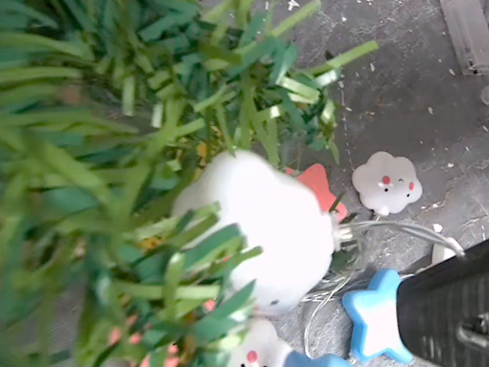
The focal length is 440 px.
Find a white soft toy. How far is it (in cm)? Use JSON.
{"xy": [388, 183], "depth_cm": 34.1}
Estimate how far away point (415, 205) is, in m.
0.35
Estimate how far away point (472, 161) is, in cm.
38.1
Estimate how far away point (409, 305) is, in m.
0.11
